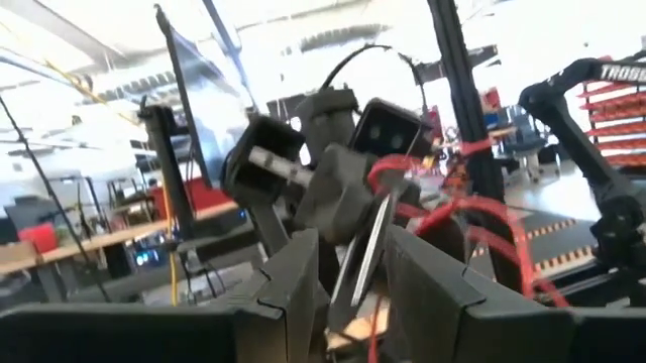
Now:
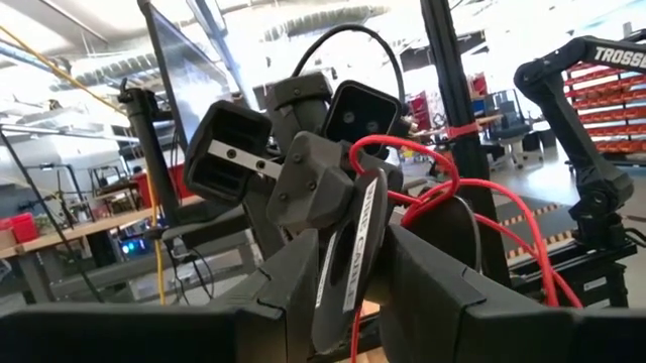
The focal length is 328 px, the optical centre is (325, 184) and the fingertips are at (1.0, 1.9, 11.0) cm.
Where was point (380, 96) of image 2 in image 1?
[403, 116]
